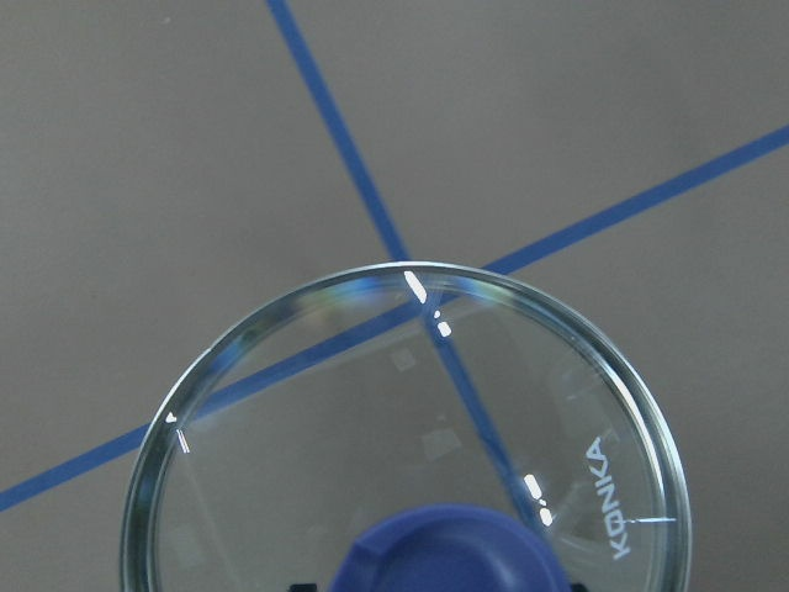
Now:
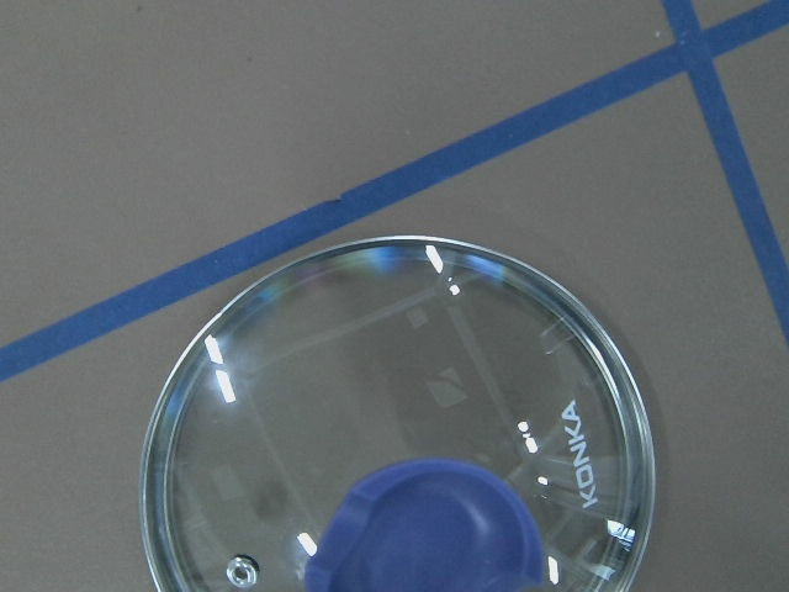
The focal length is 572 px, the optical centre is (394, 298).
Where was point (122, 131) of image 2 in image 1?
[62, 370]
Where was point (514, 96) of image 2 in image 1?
[291, 345]
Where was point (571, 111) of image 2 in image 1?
[326, 352]
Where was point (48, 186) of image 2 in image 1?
[21, 401]
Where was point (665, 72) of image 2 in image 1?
[384, 327]
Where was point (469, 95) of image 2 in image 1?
[263, 345]
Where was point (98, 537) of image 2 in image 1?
out of view
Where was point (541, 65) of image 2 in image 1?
[307, 326]
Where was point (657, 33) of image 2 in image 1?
[379, 305]
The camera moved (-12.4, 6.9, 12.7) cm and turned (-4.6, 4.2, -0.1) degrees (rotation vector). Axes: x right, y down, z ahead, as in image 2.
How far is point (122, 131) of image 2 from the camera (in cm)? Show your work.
Same point in image 1: (62, 370)
Lens distortion: small
With the camera's turn undone = (62, 370) rotated by (4.6, -4.2, 0.1) degrees = (6, 325)
Parallax in y = 325 − 131 = 194 px
Pixels from centre = 325 − 298 = 27 px
Depth = (focal length × move down − pixels from centre × move ahead) / parallax = (572 × 6.9 − 27 × 12.7) / 194 = (3946.8 − 342.9) / 194 = 3603.9 / 194 = 18.6 cm
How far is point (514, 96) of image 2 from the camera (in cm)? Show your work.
Same point in image 1: (291, 345)
Lens distortion: small
With the camera's turn undone = (291, 345) rotated by (4.6, -4.2, 0.1) degrees = (247, 299)
Parallax in x = 247 − 514 = -267 px
Pixels from centre = 247 − 394 = -147 px
Depth = (focal length × move right − pixels from centre × move ahead) / parallax = (572 × (-12.4) − (-147) × 12.7) / (-267) = (-7092.8 − (-1866.9)) / (-267) = -5225.9 / (-267) = 19.6 cm
